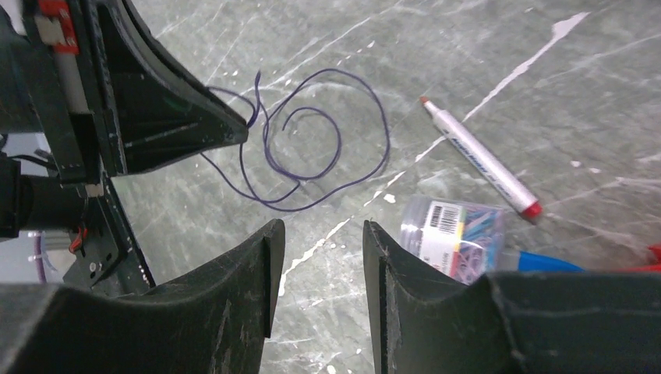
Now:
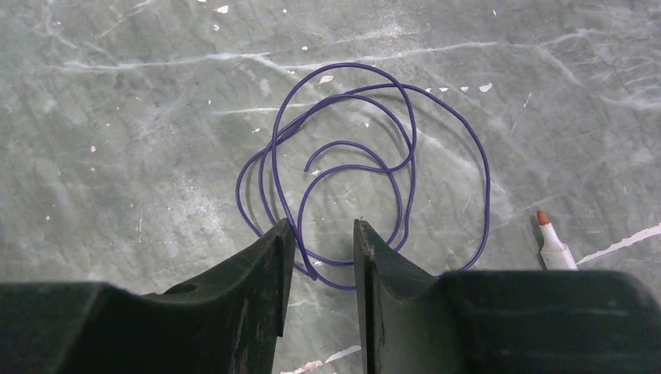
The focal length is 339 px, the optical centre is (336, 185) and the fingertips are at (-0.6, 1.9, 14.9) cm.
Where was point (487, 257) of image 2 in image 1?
[402, 140]
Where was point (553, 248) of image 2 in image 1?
[435, 115]
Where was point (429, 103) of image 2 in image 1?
[338, 74]
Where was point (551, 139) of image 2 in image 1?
[419, 53]
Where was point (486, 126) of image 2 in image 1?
[378, 65]
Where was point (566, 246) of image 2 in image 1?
[447, 112]
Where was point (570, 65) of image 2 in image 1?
[417, 6]
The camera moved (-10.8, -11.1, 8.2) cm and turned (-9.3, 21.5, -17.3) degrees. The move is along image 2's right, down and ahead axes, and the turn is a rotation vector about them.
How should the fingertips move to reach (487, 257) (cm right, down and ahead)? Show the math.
In image 1: (402, 140)
Lens distortion: small
With the camera's turn undone = (402, 140) rotated by (9.3, -21.5, 17.3) degrees = (294, 86)
Shift in x = 294 − 487 = -193 px
Pixels from centre = 294 − 336 = -42 px
Depth = (focal length × move right − pixels from centre × move ahead) ÷ shift = (339 × (-10.8) − (-42) × 8.2) ÷ (-193) = (-3661.2 − (-344.4)) ÷ (-193) = -3316.8 ÷ (-193) = 17.2 cm
Right of the camera = (x − centre x) × depth ÷ focal length = (487 − 336) × 17.2 ÷ 339 = 7.7 cm
Down from the camera = (y − centre y) × depth ÷ focal length = (257 − 185) × 17.2 ÷ 339 = 3.7 cm
From the fingertips = (right, down, depth) − fingertips = (7.7, 3.7, 17.2) − (-0.6, 1.9, 14.9) = (8.3, 1.8, 2.3) cm
Between the fingers? no
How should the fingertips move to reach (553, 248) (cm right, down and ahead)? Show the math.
In image 1: (435, 115)
Lens distortion: small
With the camera's turn undone = (435, 115) rotated by (9.3, -21.5, 17.3) degrees = (332, 74)
Shift in x = 332 − 553 = -221 px
Pixels from centre = 332 − 336 = -4 px
Depth = (focal length × move right − pixels from centre × move ahead) ÷ shift = (339 × (-10.8) − (-4) × 8.2) ÷ (-221) = (-3661.2 − (-32.8)) ÷ (-221) = -3628.4 ÷ (-221) = 16.4 cm
Right of the camera = (x − centre x) × depth ÷ focal length = (553 − 336) × 16.4 ÷ 339 = 10.5 cm
Down from the camera = (y − centre y) × depth ÷ focal length = (248 − 185) × 16.4 ÷ 339 = 3.0 cm
From the fingertips = (right, down, depth) − fingertips = (10.5, 3.0, 16.4) − (-0.6, 1.9, 14.9) = (11.1, 1.1, 1.5) cm
Between the fingers? no
